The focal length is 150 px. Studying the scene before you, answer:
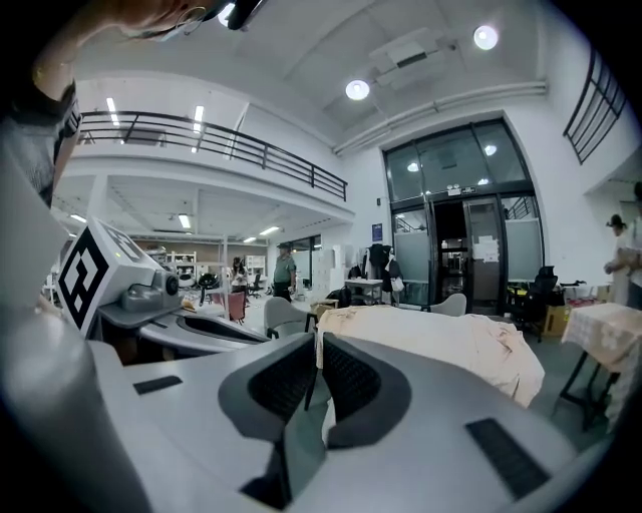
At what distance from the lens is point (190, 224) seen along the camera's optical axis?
3.49 metres

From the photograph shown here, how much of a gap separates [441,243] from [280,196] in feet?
11.87

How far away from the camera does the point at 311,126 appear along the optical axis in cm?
340.7

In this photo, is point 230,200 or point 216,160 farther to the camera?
point 230,200

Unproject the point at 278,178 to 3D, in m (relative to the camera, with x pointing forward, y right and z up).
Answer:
(2.636, -0.800, 1.560)

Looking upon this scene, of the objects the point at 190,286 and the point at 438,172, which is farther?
the point at 438,172

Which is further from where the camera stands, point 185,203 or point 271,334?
point 185,203

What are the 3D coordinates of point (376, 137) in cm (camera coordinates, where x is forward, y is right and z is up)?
(327.2, 151.7, 329.9)

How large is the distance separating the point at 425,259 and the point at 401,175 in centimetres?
232.1

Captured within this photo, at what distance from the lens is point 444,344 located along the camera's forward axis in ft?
1.80

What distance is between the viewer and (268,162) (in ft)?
9.01

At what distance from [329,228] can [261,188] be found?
279.3 centimetres

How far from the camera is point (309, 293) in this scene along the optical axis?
16.896 feet

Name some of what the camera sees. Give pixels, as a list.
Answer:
- cloth [319, 345]

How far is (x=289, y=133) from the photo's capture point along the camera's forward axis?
3.09 meters

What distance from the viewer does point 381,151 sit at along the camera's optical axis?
12.010ft

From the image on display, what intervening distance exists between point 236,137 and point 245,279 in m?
3.19

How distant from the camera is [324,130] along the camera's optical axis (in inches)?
145.90
